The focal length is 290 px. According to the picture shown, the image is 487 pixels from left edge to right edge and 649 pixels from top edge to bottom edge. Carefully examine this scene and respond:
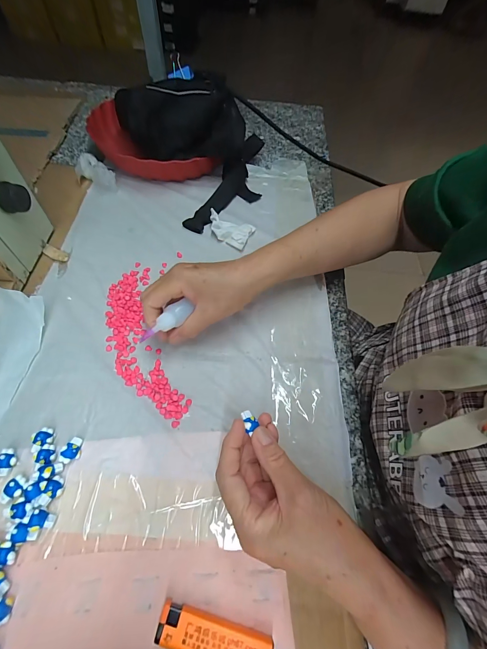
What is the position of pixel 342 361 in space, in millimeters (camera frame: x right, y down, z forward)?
(115, 42, 339)

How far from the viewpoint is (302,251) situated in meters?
0.314

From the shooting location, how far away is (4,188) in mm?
310

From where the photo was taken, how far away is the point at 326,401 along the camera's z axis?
0.302m

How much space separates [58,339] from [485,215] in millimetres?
417

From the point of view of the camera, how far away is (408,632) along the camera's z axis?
0.178m

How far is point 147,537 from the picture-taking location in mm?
238

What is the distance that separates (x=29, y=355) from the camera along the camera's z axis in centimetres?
30.8

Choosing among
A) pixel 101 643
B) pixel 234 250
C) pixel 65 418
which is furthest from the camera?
pixel 234 250

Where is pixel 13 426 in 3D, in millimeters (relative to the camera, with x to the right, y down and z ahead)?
(-220, 97, 276)

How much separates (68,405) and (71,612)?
0.159 meters

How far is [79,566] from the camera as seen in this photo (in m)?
0.227

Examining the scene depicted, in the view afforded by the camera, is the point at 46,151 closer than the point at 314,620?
No

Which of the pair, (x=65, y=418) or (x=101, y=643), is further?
(x=65, y=418)

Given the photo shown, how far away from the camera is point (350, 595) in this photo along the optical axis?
183 millimetres

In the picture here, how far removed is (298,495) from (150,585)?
13.9 cm

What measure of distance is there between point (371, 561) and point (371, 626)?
0.040 metres

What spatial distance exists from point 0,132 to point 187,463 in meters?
0.676

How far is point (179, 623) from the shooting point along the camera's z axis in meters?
0.204

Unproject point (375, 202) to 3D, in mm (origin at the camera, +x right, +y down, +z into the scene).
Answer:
(155, -145, 342)

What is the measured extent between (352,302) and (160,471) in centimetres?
60.8

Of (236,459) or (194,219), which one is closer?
(236,459)

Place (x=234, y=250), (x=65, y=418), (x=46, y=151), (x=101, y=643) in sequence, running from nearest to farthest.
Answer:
(x=101, y=643)
(x=65, y=418)
(x=234, y=250)
(x=46, y=151)
